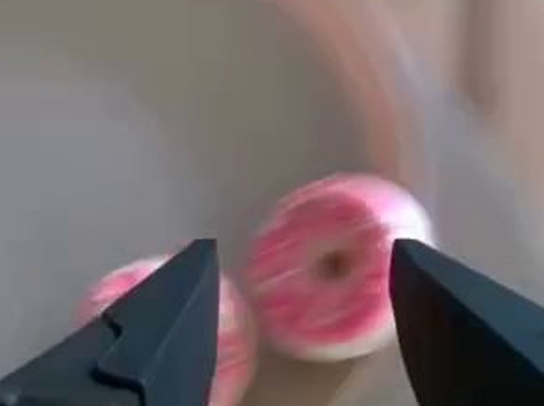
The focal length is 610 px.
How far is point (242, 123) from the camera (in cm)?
19.2
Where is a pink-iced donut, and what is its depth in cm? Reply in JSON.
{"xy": [318, 266], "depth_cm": 16.0}
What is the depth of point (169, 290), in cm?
8.3
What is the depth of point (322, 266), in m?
0.160
